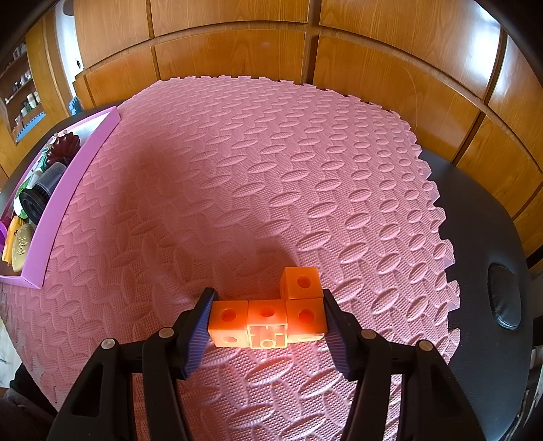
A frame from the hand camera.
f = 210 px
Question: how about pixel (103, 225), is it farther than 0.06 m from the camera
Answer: Yes.

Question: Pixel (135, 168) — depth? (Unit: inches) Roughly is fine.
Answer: 7 in.

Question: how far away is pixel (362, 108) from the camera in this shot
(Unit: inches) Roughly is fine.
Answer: 11 in.

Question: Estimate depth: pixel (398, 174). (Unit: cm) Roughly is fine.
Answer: 20 cm.

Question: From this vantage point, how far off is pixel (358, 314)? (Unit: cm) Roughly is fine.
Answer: 12 cm.

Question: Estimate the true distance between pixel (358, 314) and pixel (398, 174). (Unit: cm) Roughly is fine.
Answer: 17 cm.

